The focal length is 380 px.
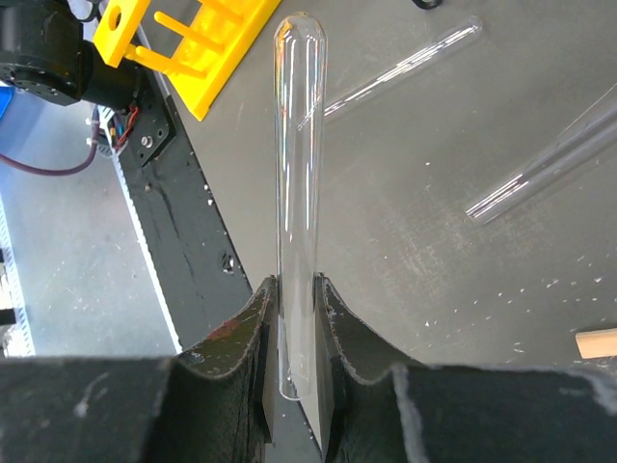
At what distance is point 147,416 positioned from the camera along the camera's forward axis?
0.100 feet

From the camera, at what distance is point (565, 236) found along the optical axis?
0.22m

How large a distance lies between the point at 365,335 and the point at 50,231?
64.3 cm

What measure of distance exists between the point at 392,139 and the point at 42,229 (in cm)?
58.3

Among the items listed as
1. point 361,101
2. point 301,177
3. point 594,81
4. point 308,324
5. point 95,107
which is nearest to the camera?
point 301,177

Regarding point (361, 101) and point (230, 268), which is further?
point (230, 268)

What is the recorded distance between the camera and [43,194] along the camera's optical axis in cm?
59.8

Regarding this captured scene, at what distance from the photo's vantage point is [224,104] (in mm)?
376

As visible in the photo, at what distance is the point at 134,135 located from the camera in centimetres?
45.0

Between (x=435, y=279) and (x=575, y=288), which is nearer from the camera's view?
(x=575, y=288)

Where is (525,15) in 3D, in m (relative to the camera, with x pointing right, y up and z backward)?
(0.134, 0.135, -0.230)

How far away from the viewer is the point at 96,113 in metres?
0.51

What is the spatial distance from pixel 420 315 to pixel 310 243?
166 mm

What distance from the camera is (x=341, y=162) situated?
302mm

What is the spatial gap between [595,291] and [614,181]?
6.2 centimetres

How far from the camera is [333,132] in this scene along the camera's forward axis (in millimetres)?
306

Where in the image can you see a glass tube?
(300, 145)

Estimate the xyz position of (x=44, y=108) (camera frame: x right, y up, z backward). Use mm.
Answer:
(-426, 204, -603)
